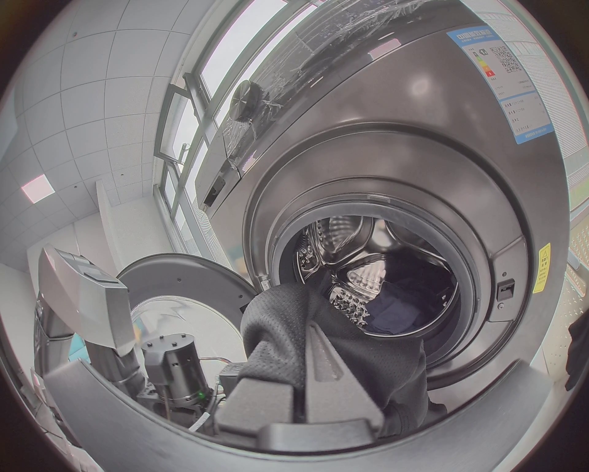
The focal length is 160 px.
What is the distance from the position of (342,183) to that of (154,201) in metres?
4.40

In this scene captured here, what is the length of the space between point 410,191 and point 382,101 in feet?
0.27

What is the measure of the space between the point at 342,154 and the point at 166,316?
0.39 m

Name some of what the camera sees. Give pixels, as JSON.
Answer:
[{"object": "panelled ceiling", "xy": [79, 111]}]

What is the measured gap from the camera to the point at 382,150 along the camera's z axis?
4.77 inches

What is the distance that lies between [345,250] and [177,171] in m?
3.02

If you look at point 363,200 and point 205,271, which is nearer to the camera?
point 363,200

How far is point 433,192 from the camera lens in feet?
0.36

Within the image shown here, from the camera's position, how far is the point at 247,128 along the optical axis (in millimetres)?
181

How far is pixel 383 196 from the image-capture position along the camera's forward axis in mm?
136

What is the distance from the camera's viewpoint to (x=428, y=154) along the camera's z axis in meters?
0.10

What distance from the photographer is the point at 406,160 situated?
11.3 cm

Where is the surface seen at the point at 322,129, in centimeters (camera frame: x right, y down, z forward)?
(2.6, -10.5, 13.9)

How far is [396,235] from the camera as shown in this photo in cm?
38.8

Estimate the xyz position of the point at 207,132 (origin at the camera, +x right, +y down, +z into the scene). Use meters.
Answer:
(-0.861, -1.005, 1.267)

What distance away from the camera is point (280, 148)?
0.570 ft

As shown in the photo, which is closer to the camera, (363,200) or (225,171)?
(363,200)

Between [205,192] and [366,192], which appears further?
[205,192]
